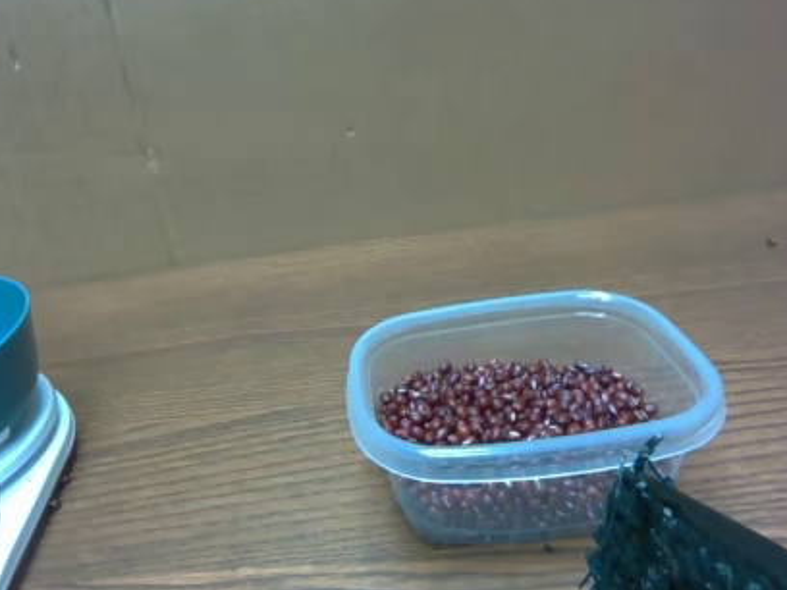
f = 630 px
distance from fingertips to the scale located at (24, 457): 0.31 m
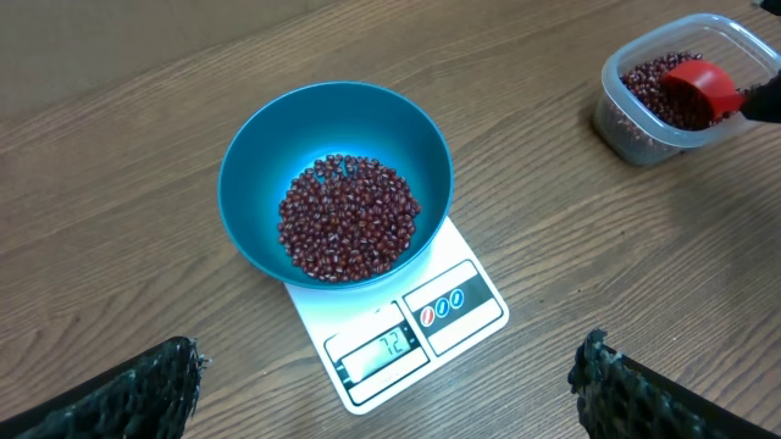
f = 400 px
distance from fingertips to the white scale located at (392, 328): 0.23 m
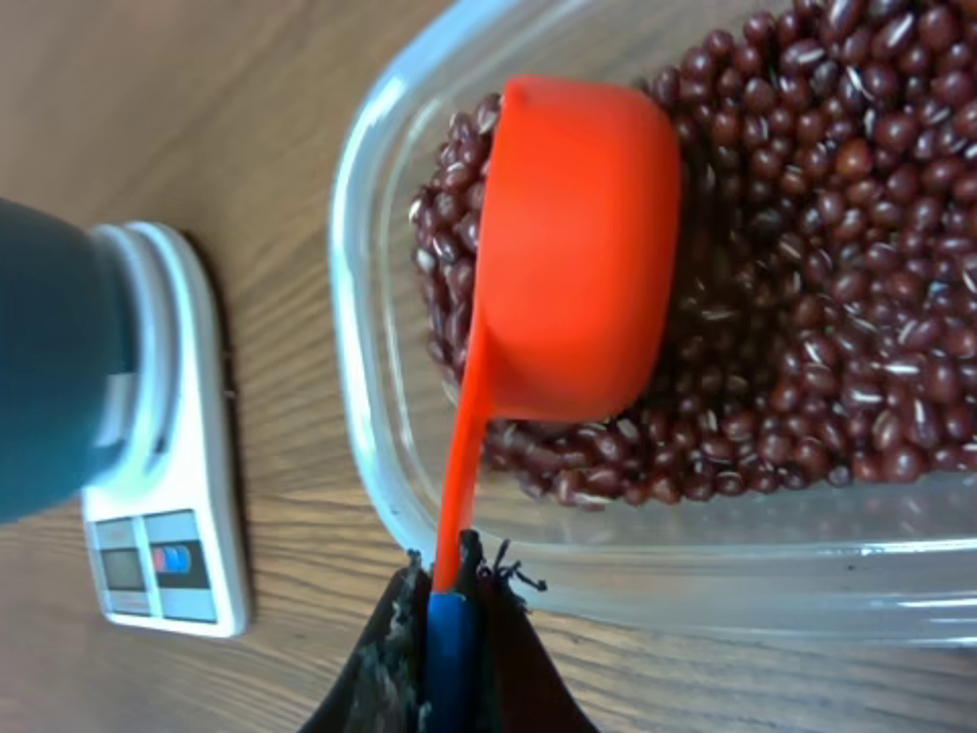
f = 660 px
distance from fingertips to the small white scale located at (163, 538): 0.29 m
